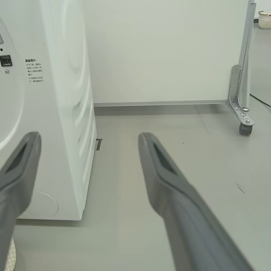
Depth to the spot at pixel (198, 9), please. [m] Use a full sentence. Along the camera's viewing axis, the spot at pixel (198, 9) is 0.946 m out.
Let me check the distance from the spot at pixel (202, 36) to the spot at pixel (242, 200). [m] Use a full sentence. The estimated distance from the spot at pixel (242, 200) to the spot at pixel (202, 36) is 0.599 m.
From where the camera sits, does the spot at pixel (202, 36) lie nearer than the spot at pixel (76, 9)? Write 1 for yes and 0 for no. 0
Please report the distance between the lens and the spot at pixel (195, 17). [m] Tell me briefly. The depth of the spot at pixel (195, 17) is 0.960 m.
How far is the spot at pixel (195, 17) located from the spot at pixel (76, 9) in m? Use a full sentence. The segment joining the spot at pixel (195, 17) and the spot at pixel (76, 9) has a length of 0.489 m.
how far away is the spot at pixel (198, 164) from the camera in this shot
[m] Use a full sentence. The spot at pixel (198, 164) lies at roughly 0.890 m from the camera.
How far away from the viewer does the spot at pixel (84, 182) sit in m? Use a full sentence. The range from the camera to the spot at pixel (84, 182) is 0.680 m.
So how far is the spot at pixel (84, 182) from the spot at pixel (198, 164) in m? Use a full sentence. Between the spot at pixel (84, 182) and the spot at pixel (198, 164), the distance is 0.403 m.
